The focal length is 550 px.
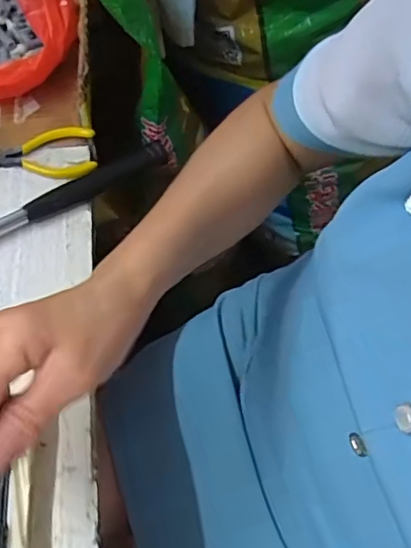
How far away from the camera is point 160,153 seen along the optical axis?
0.467 m

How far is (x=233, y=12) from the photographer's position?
56.1 cm

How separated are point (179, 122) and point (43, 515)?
0.440m

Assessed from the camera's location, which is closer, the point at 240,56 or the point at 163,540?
the point at 163,540

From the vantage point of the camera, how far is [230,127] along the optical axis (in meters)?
0.391

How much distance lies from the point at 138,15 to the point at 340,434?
0.342 m

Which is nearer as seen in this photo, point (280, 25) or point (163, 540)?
point (163, 540)

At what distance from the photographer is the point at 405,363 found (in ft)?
0.892

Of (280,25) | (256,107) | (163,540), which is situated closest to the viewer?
(256,107)

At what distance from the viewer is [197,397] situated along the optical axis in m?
0.494

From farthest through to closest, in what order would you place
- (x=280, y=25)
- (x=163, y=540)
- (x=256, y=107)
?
(x=280, y=25) > (x=163, y=540) > (x=256, y=107)

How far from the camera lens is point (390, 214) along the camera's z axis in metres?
0.264

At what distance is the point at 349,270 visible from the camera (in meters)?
0.285

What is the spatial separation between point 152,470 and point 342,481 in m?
0.183

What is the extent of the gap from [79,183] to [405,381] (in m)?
0.281

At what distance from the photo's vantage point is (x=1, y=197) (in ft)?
1.448

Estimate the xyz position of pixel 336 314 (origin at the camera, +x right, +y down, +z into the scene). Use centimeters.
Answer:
(6.3, 1.7, 29.5)

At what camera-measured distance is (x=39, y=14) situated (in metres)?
0.482

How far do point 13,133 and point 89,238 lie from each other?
0.136m

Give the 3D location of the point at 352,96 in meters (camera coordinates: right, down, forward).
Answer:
(0.079, -0.097, 0.297)

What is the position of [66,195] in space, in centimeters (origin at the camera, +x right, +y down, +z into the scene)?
(-11.5, -6.5, 43.7)

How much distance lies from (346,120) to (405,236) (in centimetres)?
8.5
